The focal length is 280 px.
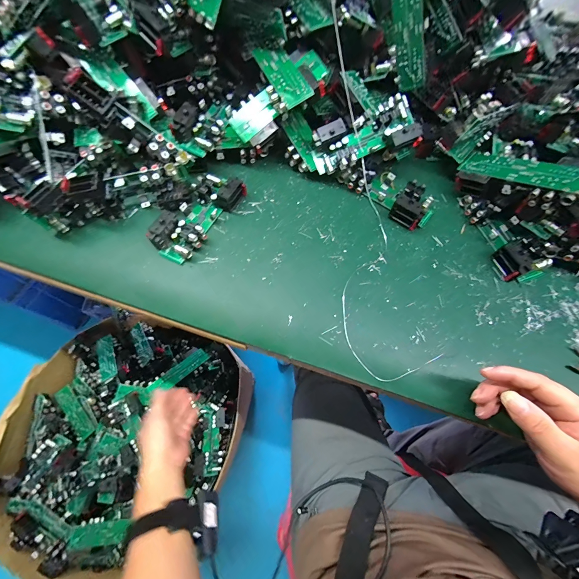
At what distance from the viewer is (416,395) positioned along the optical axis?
0.296 m

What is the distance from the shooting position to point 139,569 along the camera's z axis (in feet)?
0.950

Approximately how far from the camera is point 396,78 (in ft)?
1.416

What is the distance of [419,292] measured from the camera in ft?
1.162

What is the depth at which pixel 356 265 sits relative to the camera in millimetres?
367

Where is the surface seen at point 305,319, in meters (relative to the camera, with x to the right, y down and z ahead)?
(0.019, 0.036, 0.334)

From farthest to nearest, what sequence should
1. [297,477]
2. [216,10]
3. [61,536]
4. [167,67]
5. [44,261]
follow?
[61,536] > [297,477] > [167,67] > [44,261] > [216,10]

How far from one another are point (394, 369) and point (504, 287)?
18.7 cm

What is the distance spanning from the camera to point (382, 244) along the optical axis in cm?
37.9

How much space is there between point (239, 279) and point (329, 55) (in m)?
0.352

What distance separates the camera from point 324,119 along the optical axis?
431mm

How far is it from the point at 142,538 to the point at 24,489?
52.2 cm

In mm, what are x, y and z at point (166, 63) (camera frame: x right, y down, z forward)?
(-174, -320, 399)

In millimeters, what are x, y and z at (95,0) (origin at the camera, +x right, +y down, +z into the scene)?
(-232, -346, 338)

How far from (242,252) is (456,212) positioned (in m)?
0.312

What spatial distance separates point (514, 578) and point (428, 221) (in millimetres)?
408

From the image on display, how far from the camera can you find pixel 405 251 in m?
0.377

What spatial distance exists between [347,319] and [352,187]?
198 mm

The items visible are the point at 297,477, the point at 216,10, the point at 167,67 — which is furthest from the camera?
the point at 297,477

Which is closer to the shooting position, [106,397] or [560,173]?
[560,173]

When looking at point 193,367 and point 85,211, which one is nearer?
point 85,211

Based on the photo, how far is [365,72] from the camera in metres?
0.430
